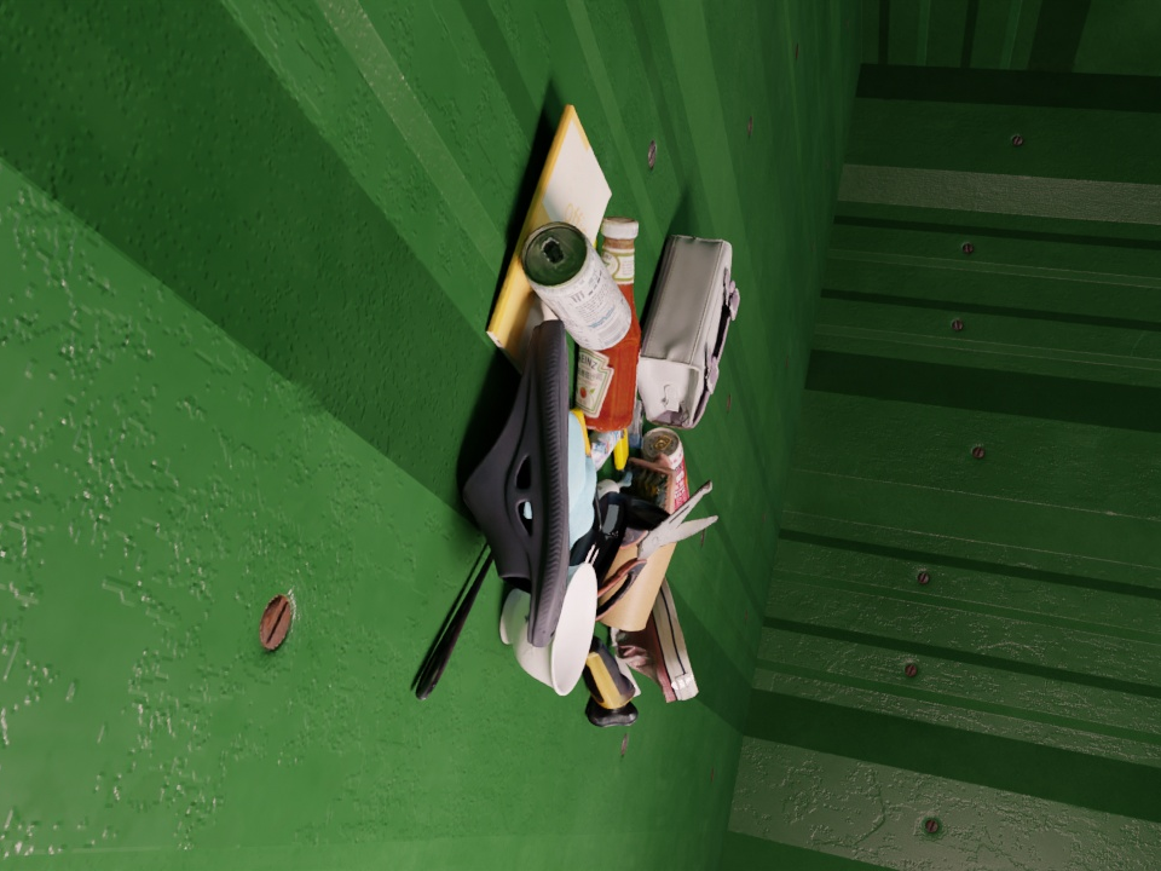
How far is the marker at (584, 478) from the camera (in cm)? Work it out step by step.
Opposite edges: (575, 412), (574, 543)
True size across the line of sight ≈ 12.8 cm
Size in the image = √((575 - 574)² + (543 - 412)²) = 131 px
Focal length ≈ 1110 px
Distance from the camera = focal length × true size / size in the image = 1110 × 12.8 / 131 = 108.5 cm
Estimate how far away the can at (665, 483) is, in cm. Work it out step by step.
Opposite edges: (656, 427), (670, 513)
True size across the line of sight ≈ 11.2 cm
Size in the image = √((670 - 656)² + (513 - 427)²) = 87 px
Distance from the camera = focal length × true size / size in the image = 1110 × 11.2 / 87 = 142.9 cm
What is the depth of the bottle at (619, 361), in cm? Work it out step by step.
Opposite edges: (620, 216), (603, 432)
True size across the line of sight ≈ 20.9 cm
Size in the image = √((620 - 603)² + (432 - 216)²) = 217 px
Distance from the camera = focal length × true size / size in the image = 1110 × 20.9 / 217 = 106.9 cm
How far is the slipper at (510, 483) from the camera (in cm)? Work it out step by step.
Opposite edges: (537, 326), (541, 646)
True size across the line of sight ≈ 25.3 cm
Size in the image = √((541 - 537)² + (646 - 326)²) = 320 px
Distance from the camera = focal length × true size / size in the image = 1110 × 25.3 / 320 = 87.8 cm
